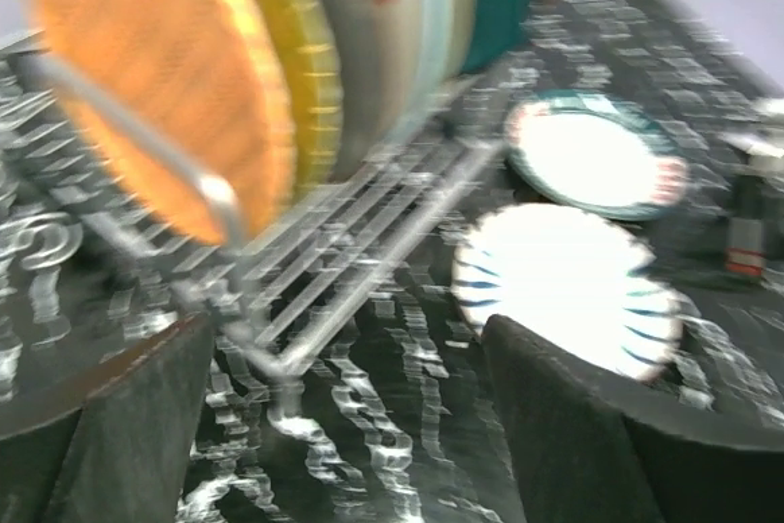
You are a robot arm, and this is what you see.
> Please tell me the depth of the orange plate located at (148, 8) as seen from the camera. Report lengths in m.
I'd estimate 0.216 m.
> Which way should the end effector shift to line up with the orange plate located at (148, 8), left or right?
I'd say left.
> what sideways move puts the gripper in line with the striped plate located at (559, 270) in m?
0.199 m right, roughly.
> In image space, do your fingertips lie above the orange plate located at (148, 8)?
No.
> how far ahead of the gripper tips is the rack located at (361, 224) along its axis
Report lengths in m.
Still 0.284 m.
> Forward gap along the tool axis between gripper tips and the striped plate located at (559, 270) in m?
Still 0.244 m.
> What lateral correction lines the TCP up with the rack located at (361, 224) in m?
Estimate: 0.003 m right.
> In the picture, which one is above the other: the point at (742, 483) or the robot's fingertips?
The robot's fingertips appear above the point at (742, 483) in the picture.
